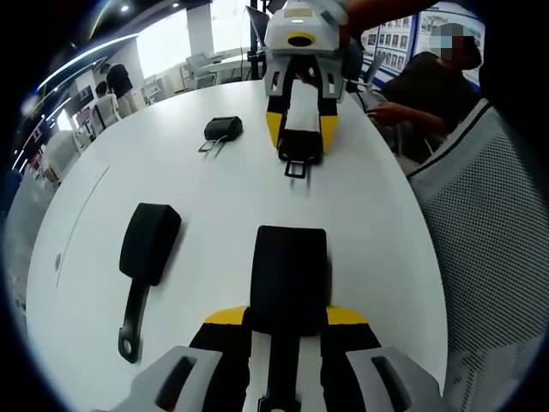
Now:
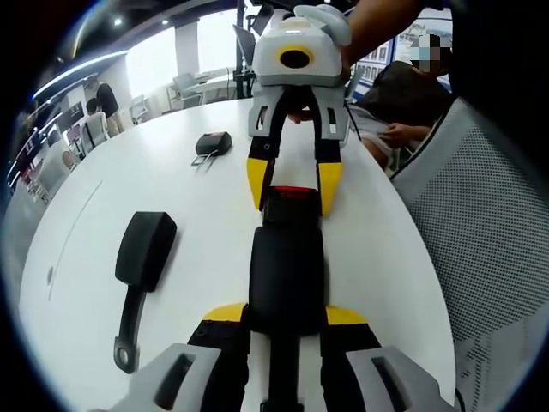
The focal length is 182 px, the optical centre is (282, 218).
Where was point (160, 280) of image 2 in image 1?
[164, 273]
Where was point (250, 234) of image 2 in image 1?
[254, 230]
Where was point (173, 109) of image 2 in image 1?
[187, 88]
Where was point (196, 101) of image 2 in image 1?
[210, 81]
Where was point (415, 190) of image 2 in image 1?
[432, 194]
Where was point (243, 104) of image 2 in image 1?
[256, 85]
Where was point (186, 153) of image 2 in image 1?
[195, 137]
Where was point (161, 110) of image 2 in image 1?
[174, 89]
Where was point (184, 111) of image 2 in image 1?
[196, 91]
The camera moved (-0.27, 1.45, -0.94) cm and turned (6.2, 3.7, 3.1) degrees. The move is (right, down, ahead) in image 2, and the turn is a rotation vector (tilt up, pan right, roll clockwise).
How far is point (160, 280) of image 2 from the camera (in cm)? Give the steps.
In image 1: (164, 273)
Lens distortion: too large to triangulate
Depth by eye ≈ 13.0 cm
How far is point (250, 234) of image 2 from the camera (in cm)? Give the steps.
In image 1: (254, 230)
Lens distortion: small
With the camera's turn undone = (254, 230) rotated by (-6.2, -3.7, -3.1) degrees = (243, 252)
Parallax in y = 252 - 234 = 18 px
Pixels from centre = 252 - 218 = 34 px
Depth = (focal length · move down - pixels from centre · move ahead) / parallax = (182 · 1.45 - 34 · (-0.94)) / 18 = (263.9 - (-31.96)) / 18 = 295.86 / 18 = 16.4 cm
